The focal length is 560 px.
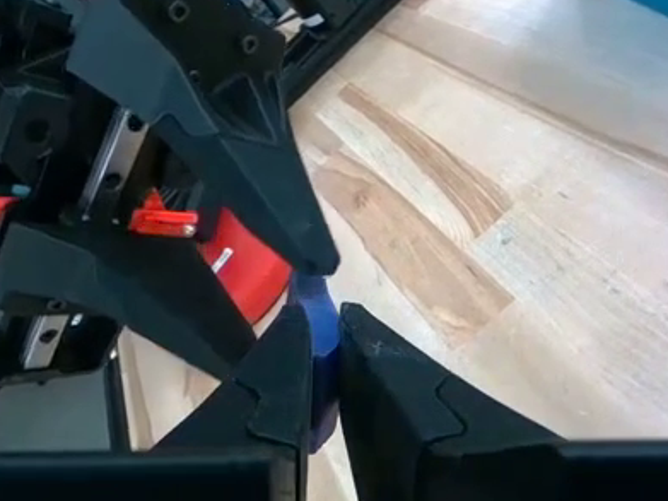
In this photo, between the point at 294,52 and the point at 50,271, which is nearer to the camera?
the point at 50,271

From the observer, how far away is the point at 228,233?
438 mm

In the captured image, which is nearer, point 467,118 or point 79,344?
point 79,344

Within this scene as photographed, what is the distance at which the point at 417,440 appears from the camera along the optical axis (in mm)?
65

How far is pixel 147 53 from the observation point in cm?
12.2

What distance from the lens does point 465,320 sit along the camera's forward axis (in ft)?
1.03

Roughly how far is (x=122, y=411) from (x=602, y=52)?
43.2 cm

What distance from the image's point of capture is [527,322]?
292mm

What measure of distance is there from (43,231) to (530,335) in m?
0.23

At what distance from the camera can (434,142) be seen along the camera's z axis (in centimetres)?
40.5

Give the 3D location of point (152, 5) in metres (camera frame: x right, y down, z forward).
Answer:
(-0.042, -0.057, 0.126)

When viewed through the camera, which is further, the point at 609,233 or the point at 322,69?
the point at 322,69

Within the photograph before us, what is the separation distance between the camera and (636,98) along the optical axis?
1.080 ft

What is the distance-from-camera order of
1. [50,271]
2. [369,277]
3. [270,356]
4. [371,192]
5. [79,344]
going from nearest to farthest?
1. [270,356]
2. [50,271]
3. [79,344]
4. [369,277]
5. [371,192]

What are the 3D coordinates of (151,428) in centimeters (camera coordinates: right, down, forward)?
(-13.8, 13.4, 41.1)

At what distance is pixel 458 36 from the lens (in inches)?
18.01

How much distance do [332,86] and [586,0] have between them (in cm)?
22.0

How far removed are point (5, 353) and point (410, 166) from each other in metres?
0.30

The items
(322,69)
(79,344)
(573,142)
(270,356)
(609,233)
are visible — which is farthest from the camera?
(322,69)

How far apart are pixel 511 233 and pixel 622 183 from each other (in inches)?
2.36

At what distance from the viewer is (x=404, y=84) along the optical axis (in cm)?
46.4

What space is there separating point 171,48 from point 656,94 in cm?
29.5

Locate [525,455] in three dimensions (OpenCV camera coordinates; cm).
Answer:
(1.5, 1.6, 4.6)
